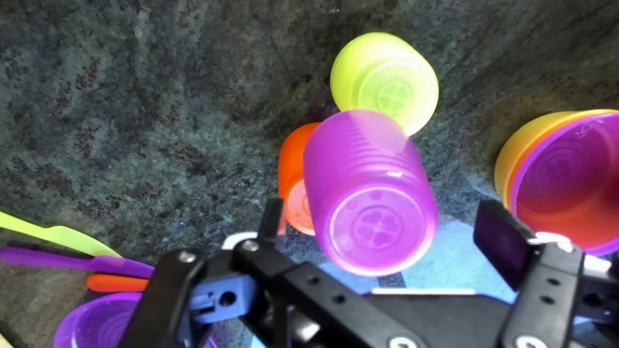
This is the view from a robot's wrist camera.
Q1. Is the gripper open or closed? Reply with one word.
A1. Open

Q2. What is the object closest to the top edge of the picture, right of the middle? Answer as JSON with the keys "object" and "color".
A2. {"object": "cup", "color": "yellow-green"}

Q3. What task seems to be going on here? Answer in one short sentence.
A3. The gripper seems to be sorting or stacking colorful plastic cups.

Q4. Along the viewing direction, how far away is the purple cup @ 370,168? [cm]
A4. 15.9 centimeters

